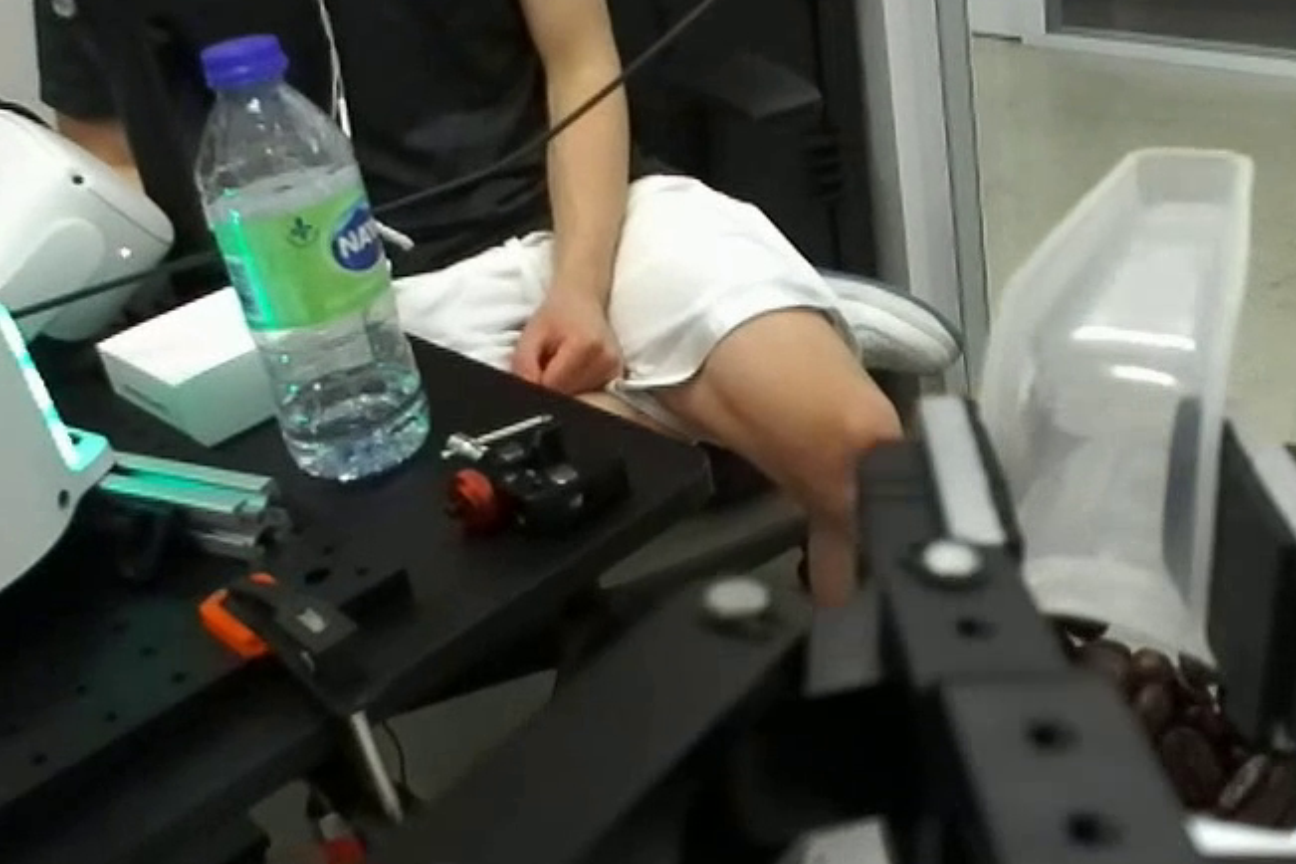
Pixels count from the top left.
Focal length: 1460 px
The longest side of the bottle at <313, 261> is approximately 211 millimeters.
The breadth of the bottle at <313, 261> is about 70 millimeters.
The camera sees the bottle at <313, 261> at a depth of 670 millimeters.
